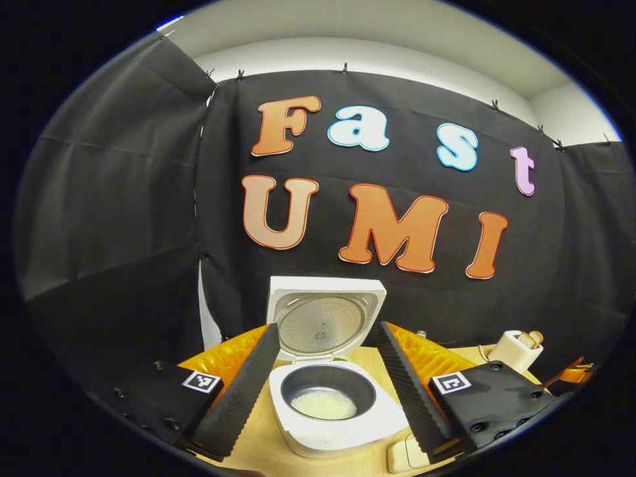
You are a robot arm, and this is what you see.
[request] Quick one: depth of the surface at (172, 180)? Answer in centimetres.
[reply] 65.7 centimetres
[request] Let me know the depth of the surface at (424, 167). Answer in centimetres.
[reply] 66.0 centimetres
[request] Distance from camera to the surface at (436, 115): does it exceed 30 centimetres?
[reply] yes
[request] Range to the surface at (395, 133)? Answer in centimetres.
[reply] 67.0 centimetres
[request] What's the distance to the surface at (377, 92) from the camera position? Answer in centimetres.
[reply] 66.8 centimetres
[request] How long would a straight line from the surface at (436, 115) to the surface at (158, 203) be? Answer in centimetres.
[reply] 113.9 centimetres
